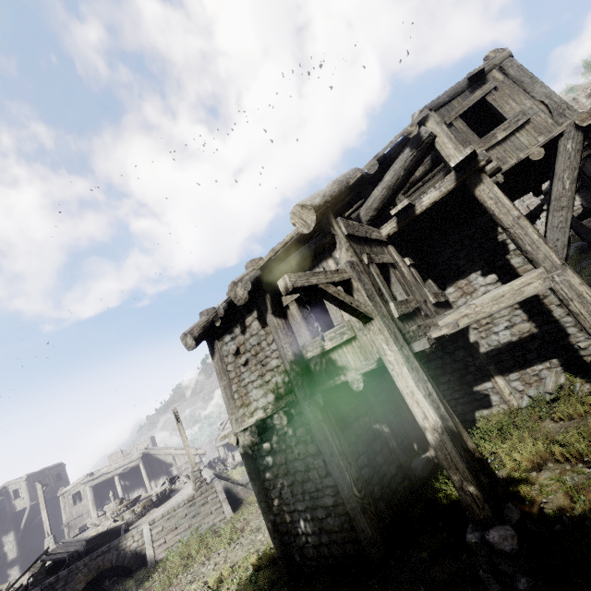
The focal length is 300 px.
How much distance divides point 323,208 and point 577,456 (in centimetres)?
594

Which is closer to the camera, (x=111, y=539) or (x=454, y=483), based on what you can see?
(x=454, y=483)

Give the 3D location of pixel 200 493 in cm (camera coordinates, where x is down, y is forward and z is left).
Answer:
(1072, 1599, 512)

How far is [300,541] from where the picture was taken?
650cm

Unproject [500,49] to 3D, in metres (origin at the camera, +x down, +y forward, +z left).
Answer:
(-6.65, 7.98, -5.52)

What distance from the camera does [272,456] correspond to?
7020 mm

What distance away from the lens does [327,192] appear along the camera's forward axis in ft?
20.9

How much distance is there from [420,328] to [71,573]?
1870 centimetres

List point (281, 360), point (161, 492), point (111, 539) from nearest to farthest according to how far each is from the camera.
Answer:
point (281, 360), point (111, 539), point (161, 492)

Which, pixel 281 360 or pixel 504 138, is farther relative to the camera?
pixel 504 138

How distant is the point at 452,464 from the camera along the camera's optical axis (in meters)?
3.57

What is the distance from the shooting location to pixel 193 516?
1500 centimetres

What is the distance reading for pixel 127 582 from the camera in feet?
40.8

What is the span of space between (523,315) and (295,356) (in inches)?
244

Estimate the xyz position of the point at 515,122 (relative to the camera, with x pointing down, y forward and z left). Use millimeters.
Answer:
(-4516, 7707, -5744)

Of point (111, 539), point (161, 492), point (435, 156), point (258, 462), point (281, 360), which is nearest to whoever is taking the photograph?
point (281, 360)

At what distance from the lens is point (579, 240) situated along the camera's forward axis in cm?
2658

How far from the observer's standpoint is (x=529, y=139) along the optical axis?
7633 mm

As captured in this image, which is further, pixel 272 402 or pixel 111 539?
pixel 111 539

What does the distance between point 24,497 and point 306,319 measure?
42898 mm

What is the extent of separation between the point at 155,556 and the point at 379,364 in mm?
15758

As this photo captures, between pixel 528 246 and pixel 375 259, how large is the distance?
2964 mm

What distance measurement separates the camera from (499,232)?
26.4ft
